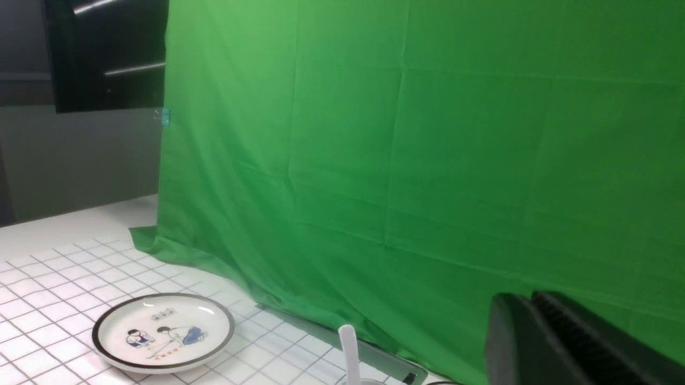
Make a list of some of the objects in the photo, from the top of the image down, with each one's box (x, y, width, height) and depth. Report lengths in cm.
- green cloth: [133, 0, 552, 384]; 70.5 cm
- black television: [42, 0, 127, 113]; 102.2 cm
- white plate: [92, 293, 143, 81]; 71.1 cm
- white spoon: [338, 325, 24, 60]; 54.3 cm

